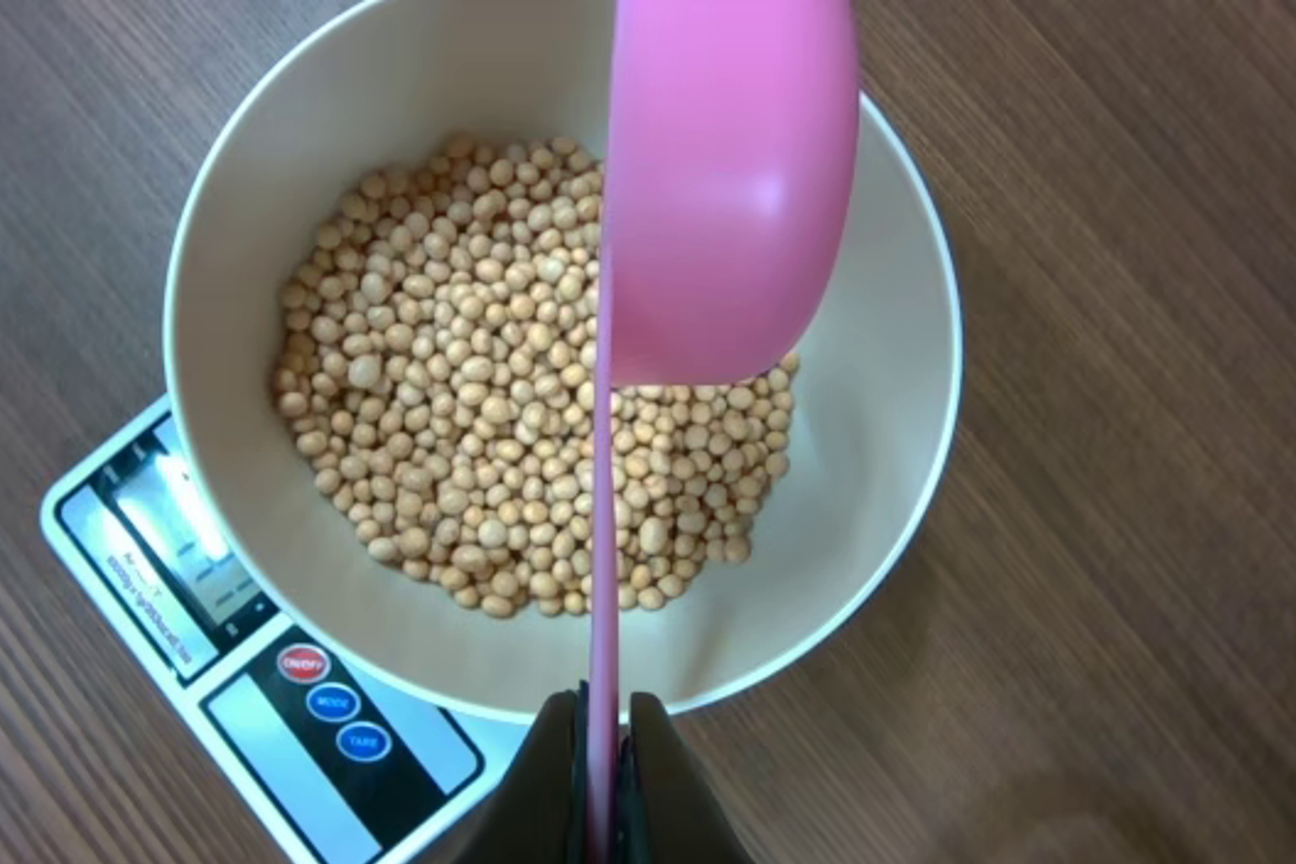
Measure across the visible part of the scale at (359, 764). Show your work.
Physical span ~ 15.2 cm
Opposite edges: (110, 437), (440, 833)
Span in pixels = sqrt((440 - 110)**2 + (833 - 437)**2) = 515 px
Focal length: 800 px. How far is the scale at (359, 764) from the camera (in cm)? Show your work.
Distance from the camera = focal length * physical span / span in pixels = 800 * 15.2 / 515 = 23.6 cm
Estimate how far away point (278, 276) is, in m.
0.193
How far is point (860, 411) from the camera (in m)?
0.200
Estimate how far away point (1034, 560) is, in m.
0.274
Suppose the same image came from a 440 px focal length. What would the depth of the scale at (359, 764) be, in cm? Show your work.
Distance from the camera = focal length * physical span / span in pixels = 440 * 15.2 / 515 = 13.0 cm
